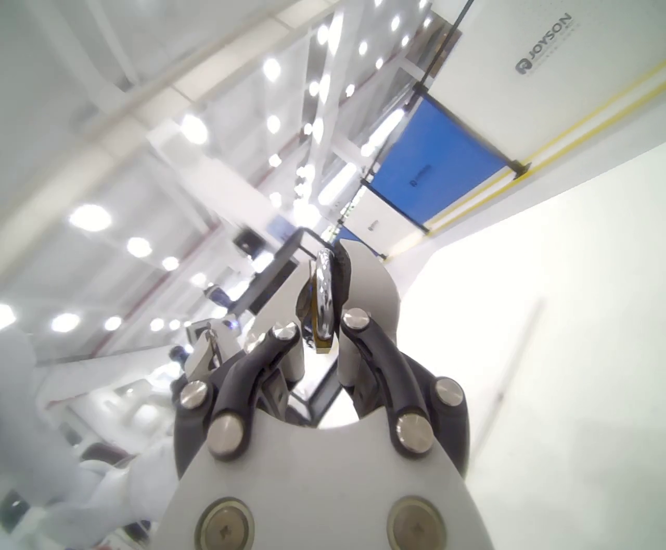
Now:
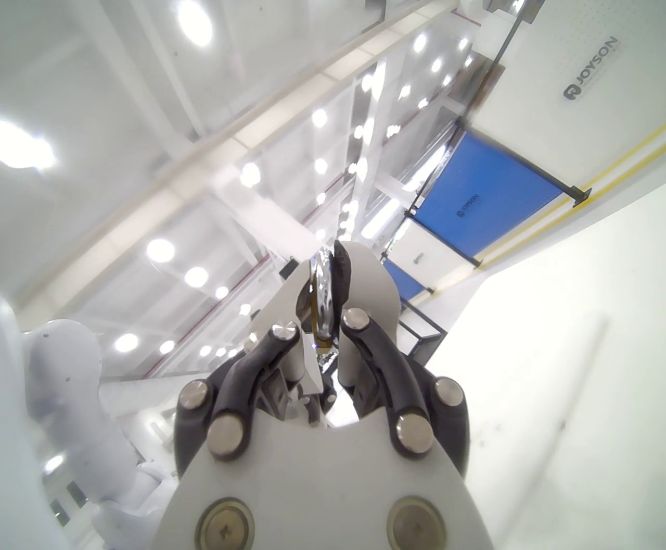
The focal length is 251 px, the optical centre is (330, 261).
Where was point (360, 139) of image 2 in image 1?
[316, 97]
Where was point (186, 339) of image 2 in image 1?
[134, 314]
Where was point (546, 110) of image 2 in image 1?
[499, 82]
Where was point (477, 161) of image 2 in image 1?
[432, 130]
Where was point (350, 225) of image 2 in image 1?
[307, 191]
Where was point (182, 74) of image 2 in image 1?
[108, 10]
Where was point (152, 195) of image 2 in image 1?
[77, 154]
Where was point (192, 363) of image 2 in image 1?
[144, 339]
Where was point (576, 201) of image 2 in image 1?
[517, 174]
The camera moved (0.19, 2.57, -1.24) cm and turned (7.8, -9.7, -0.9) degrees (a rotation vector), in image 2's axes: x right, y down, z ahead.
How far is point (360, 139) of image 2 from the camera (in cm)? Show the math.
In image 1: (316, 97)
Lens distortion: small
Corrected for the turn = (316, 97) rotated by (-7.8, 9.7, 0.9) degrees = (360, 141)
Shift in y = 141 - 139 = 2 px, too small to triangulate
Depth ≈ 563.6 cm
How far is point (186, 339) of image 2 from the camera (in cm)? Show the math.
In image 1: (134, 314)
Lens distortion: too large to triangulate
Depth ≈ 570.1 cm
